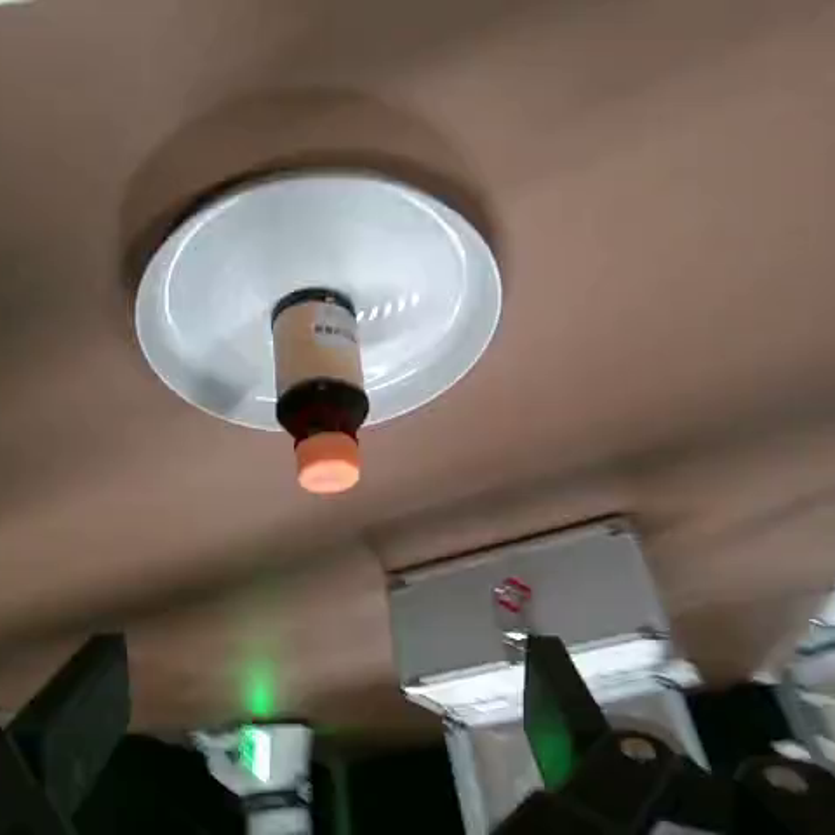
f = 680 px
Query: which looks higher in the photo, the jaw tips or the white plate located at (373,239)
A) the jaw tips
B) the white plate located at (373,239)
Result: B
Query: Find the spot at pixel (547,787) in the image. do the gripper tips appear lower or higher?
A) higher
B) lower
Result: A
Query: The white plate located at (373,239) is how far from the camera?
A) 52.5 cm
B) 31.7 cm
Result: B
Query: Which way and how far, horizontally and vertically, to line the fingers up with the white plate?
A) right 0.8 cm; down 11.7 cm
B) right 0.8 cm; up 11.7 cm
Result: B
